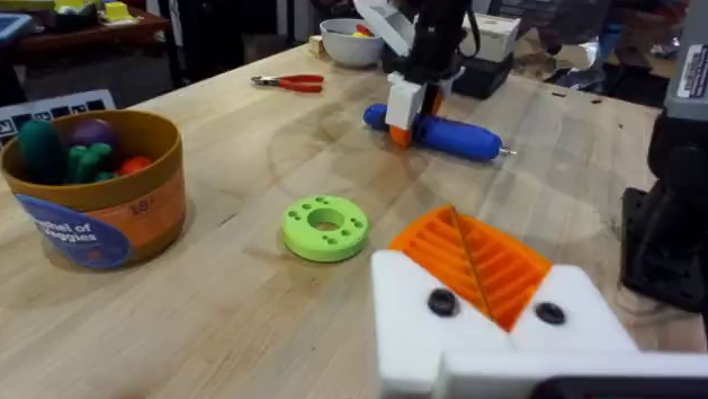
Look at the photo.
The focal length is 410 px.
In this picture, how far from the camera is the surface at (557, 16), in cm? The depth is 114.5 centimetres.
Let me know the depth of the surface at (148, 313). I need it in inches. Maybe 13.3 inches.
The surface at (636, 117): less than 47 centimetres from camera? no
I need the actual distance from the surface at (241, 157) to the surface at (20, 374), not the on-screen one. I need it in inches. Looks like 12.9 inches.
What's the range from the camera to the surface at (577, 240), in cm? That's 45.8 centimetres.
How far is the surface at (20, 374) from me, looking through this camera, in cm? Around 28.9 centimetres.
